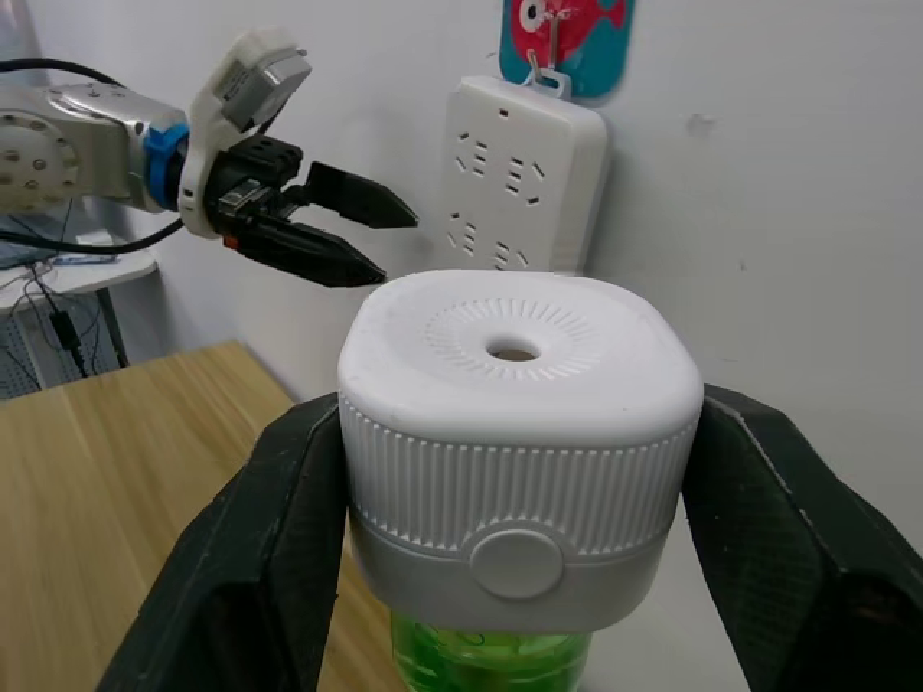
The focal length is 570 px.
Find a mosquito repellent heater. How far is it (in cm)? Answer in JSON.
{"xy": [518, 410], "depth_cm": 7.2}
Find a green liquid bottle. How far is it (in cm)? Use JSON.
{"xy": [491, 656], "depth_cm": 9.0}
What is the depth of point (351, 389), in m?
0.078
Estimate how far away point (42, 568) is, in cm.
40.5
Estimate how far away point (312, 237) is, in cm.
30.6
